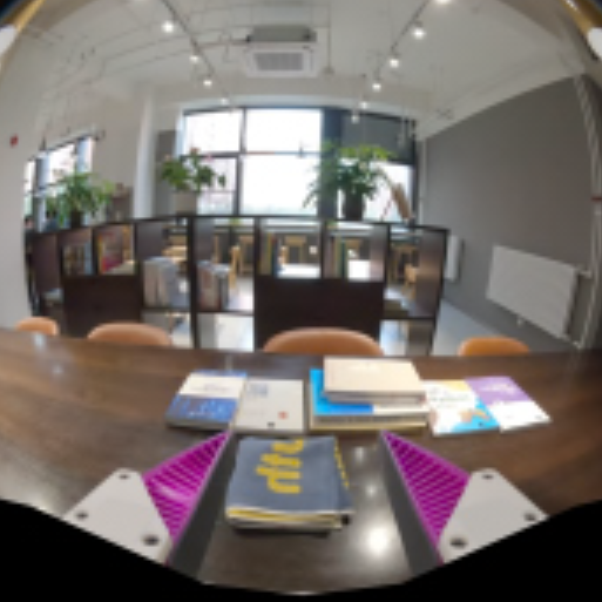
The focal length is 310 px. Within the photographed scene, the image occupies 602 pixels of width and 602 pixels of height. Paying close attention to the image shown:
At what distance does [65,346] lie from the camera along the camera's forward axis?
2.930ft

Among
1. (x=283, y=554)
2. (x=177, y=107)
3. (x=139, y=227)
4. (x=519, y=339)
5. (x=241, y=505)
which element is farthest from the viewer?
(x=177, y=107)

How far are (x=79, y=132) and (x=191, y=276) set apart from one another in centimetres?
637.4

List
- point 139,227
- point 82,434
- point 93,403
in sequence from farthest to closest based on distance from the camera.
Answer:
point 139,227
point 93,403
point 82,434

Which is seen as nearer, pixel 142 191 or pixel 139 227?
pixel 139 227

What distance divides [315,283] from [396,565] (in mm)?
1476

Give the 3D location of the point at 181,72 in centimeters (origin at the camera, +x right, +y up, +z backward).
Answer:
(-215.5, 417.4, -404.0)

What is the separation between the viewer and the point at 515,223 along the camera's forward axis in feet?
9.284

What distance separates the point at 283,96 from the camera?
4777mm

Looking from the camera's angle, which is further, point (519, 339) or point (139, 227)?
point (519, 339)

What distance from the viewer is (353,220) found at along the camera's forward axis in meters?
1.690

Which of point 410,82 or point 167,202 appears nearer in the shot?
point 410,82

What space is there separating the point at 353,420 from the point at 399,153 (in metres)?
6.100

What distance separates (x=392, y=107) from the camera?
15.534 ft

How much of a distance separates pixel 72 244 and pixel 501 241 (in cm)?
433.6

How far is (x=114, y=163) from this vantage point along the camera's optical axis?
4888 millimetres

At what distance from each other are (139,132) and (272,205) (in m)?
3.195

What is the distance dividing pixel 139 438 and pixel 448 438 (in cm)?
66.6

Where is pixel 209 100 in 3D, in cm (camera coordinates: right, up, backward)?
(-175.2, 388.0, -479.2)

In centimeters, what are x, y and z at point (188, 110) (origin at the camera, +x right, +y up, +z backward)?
(-236.7, 404.4, -526.1)

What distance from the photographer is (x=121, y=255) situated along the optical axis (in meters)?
1.875

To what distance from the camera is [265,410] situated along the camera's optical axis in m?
0.647

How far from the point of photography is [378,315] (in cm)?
174.3
